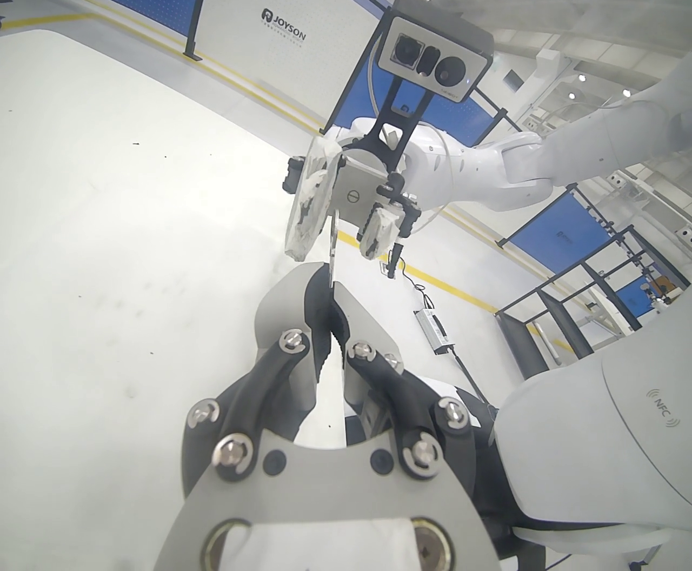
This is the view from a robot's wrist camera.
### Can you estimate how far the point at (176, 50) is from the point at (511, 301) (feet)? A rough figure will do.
14 feet

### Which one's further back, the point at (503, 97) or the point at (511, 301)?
The point at (503, 97)

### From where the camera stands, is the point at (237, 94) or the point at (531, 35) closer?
The point at (237, 94)

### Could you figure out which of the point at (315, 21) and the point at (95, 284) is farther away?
The point at (315, 21)

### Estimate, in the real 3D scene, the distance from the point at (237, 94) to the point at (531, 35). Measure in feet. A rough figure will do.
15 feet

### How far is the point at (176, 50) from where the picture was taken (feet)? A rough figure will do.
8 feet

